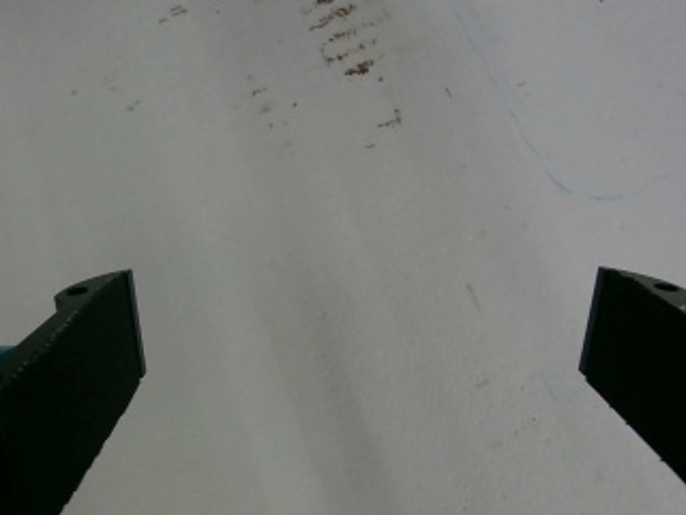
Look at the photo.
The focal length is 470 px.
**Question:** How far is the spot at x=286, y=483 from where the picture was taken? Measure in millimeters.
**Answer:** 205 mm

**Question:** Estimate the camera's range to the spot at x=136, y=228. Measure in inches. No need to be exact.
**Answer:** 9 in

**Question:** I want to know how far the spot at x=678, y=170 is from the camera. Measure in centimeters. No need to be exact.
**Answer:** 25 cm

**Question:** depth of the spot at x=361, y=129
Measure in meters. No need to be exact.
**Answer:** 0.24 m

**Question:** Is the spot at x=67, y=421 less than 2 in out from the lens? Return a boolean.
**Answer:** false

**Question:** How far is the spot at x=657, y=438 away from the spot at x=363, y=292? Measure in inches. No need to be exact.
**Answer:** 6 in

